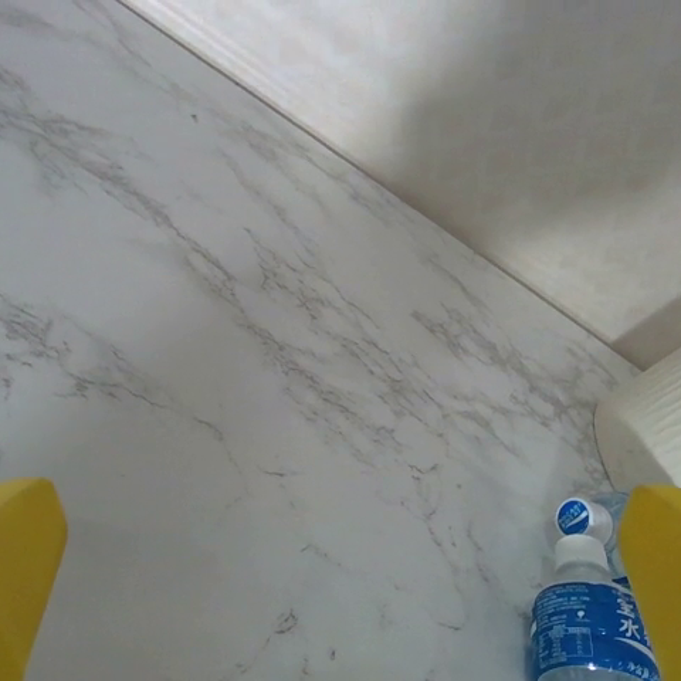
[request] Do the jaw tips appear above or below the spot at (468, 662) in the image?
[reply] In the image, the jaw tips are above the spot at (468, 662).
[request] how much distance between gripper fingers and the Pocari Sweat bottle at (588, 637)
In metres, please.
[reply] Distance from the fingertips to the Pocari Sweat bottle at (588, 637): 0.26 metres.
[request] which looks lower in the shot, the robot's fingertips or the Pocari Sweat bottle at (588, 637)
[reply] In the shot, the Pocari Sweat bottle at (588, 637) appears lower than the robot's fingertips.
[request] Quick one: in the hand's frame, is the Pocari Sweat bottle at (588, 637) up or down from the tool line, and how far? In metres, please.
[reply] Go 0.20 metres down.
